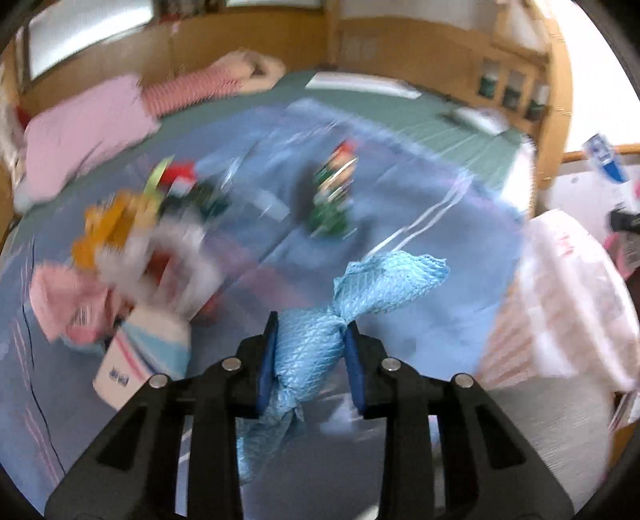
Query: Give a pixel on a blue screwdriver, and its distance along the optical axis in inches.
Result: not in view
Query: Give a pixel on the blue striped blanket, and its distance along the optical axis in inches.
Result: (420, 316), 7.5 in
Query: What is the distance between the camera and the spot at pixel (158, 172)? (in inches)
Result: 9.6
